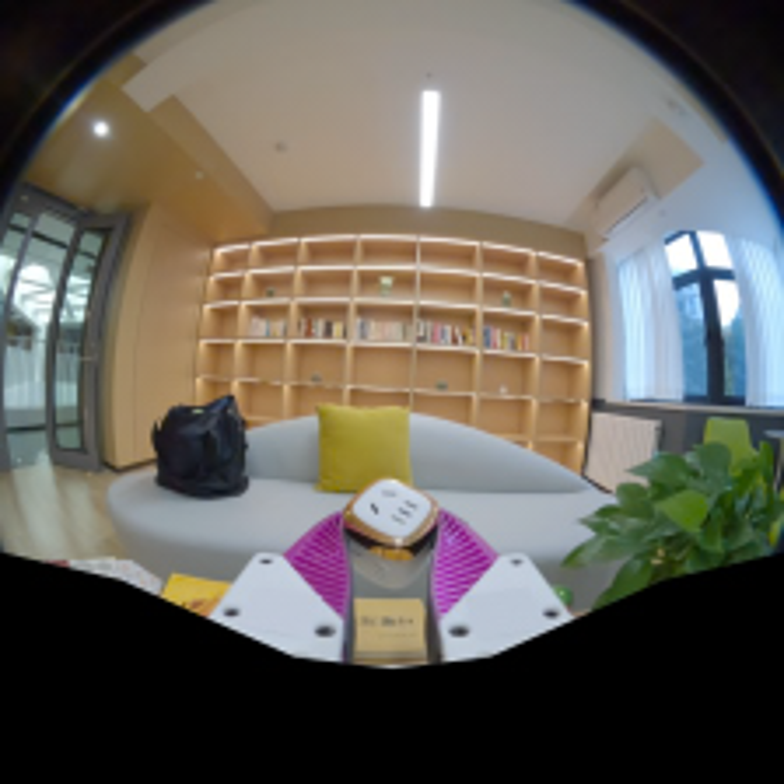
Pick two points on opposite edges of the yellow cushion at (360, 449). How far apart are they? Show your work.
Actual size ~ 35.8 cm
Edge pixels: (320, 449), (407, 449)
Apparent size = 407 - 320 = 87 px
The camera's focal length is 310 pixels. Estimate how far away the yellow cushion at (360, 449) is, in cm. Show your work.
Depth = focal length * actual size / apparent size = 310 * 35.8 / 87 = 127.6 cm
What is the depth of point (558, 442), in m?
2.666
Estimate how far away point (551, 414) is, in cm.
275.0
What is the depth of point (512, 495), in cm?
118.5
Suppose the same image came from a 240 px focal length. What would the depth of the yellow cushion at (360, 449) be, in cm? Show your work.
Depth = focal length * actual size / apparent size = 240 * 35.8 / 87 = 98.8 cm
